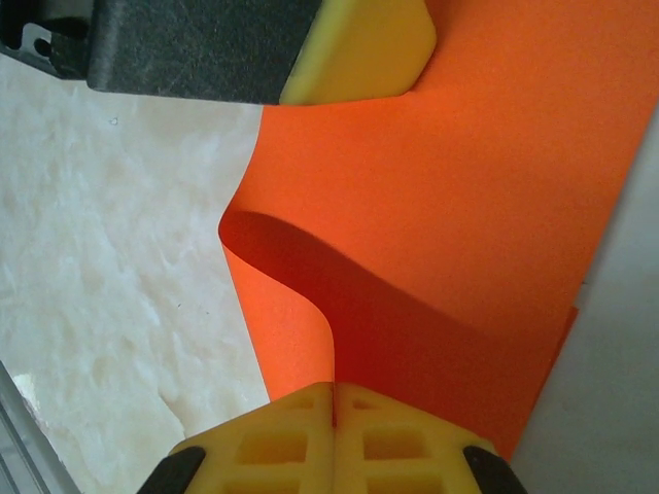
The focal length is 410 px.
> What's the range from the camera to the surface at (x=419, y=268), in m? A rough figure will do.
about 0.10 m
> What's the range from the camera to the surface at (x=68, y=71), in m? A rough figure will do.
about 0.08 m
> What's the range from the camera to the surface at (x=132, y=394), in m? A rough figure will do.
about 0.17 m
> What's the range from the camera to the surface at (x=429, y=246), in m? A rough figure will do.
about 0.10 m
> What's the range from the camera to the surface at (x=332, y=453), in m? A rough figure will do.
about 0.06 m
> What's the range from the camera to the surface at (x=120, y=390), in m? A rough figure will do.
about 0.18 m
